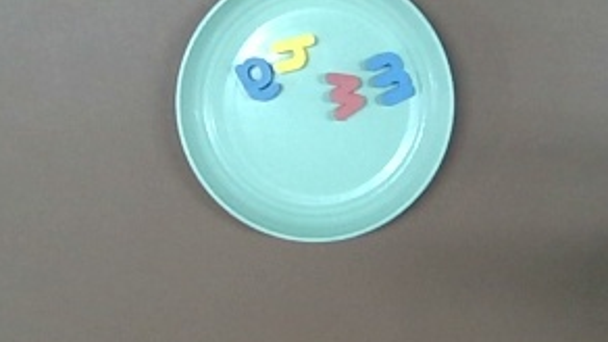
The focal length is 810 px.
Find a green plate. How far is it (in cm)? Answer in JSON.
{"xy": [311, 157], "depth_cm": 59.9}
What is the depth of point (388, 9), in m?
0.58
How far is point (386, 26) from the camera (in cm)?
58.6
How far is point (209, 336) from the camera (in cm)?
62.2
